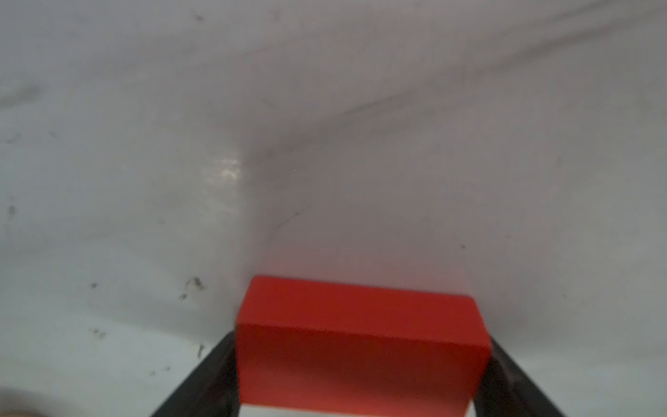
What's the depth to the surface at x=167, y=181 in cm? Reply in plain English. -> The camera's distance to the surface at x=167, y=181 comes out to 7.8 cm.
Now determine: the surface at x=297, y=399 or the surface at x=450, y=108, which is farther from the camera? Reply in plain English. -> Between the surface at x=297, y=399 and the surface at x=450, y=108, the more distant from the lens is the surface at x=297, y=399.
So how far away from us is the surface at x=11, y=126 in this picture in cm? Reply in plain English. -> Measured from the camera, the surface at x=11, y=126 is 7.4 cm away.
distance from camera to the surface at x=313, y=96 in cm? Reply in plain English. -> The depth of the surface at x=313, y=96 is 6.5 cm.
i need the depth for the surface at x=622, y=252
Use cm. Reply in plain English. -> Seen from the camera, the surface at x=622, y=252 lies at a depth of 7.8 cm.
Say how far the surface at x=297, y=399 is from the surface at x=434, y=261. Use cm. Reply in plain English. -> The Euclidean distance from the surface at x=297, y=399 to the surface at x=434, y=261 measures 4.7 cm.
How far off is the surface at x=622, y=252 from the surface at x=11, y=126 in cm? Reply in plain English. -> The distance separating the surface at x=11, y=126 and the surface at x=622, y=252 is roughly 14.6 cm.
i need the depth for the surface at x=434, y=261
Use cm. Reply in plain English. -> From the lens, the surface at x=434, y=261 is about 8.4 cm away.
